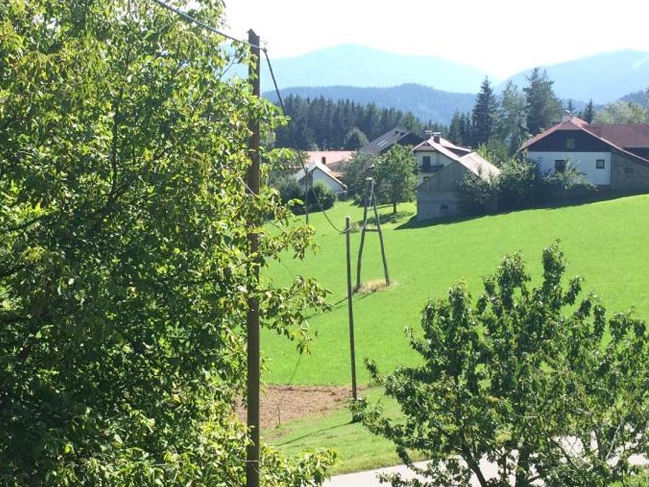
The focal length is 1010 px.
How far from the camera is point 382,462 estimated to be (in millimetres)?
29723

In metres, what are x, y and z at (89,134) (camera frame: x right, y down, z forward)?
(-2.76, -1.28, 11.69)

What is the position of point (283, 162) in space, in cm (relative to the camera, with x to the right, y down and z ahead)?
(-66, -128, 1591)

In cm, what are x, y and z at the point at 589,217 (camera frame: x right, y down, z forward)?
(1898, -187, 7513)

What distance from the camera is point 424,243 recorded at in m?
72.5

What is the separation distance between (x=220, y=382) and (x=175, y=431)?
1950 mm

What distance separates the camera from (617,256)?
6075cm

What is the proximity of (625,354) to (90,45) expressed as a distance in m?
11.5

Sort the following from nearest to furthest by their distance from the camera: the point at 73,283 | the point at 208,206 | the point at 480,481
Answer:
the point at 73,283 < the point at 208,206 < the point at 480,481

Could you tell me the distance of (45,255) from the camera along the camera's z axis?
10064mm

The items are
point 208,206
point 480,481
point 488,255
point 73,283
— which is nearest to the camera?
point 73,283

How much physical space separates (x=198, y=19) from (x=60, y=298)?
252 inches

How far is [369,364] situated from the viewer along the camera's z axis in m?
21.2

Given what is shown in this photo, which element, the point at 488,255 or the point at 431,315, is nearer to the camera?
the point at 431,315

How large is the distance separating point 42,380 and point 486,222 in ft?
227

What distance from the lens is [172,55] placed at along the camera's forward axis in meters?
14.1

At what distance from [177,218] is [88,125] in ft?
5.24

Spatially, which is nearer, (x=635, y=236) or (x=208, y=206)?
(x=208, y=206)

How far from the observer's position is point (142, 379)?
1251cm

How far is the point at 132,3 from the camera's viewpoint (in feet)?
50.0

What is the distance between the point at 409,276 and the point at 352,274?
5.00 metres

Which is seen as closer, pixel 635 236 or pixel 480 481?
pixel 480 481

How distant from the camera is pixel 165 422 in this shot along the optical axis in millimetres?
12307
